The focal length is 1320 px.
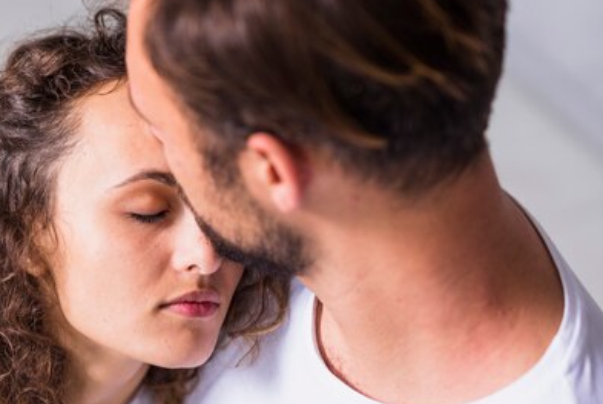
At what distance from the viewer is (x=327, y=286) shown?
3.99ft

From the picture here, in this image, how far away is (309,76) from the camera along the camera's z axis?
998 mm

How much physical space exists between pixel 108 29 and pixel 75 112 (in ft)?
0.44

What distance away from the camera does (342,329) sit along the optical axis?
1.29 m

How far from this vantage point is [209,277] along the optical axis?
1.32 meters

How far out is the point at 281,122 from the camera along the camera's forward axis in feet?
3.41

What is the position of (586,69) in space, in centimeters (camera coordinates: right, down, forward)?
(64, -30, 302)

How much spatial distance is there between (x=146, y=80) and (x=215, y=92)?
90mm

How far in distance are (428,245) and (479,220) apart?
6cm

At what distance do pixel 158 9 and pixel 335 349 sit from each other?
1.57 ft

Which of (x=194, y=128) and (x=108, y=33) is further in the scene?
(x=108, y=33)

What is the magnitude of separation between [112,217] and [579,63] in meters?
1.96

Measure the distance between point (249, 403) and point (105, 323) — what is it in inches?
8.6

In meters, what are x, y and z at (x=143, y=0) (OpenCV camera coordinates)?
(-0.13, -0.16, 1.06)

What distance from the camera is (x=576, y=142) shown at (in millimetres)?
3088

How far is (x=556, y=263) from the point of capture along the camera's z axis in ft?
4.16

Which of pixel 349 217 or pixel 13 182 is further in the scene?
pixel 13 182

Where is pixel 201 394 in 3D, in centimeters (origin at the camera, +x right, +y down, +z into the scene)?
(-12, 22, 152)

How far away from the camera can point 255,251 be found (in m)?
1.19

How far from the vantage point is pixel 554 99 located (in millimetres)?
3150
